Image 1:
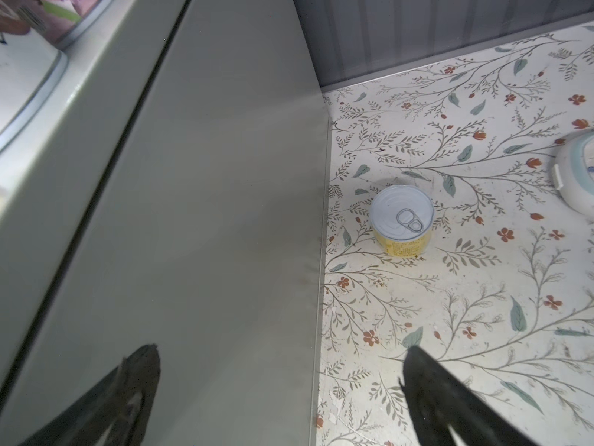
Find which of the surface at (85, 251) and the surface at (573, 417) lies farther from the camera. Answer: the surface at (573, 417)
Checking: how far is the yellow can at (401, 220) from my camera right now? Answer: 323 mm
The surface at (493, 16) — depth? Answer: 445 mm
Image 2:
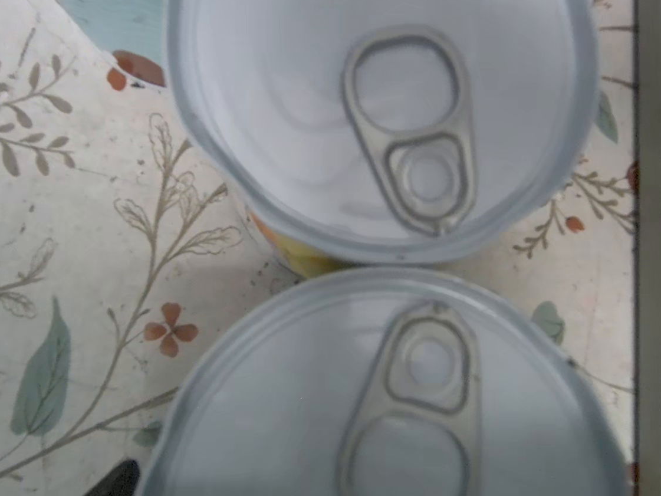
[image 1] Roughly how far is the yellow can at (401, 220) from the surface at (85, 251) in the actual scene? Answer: 315 mm
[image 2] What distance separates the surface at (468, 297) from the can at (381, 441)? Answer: 25 mm
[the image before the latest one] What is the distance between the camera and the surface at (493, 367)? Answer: 288 mm
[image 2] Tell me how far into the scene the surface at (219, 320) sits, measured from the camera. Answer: 117 mm
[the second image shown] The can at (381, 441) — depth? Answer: 59 mm
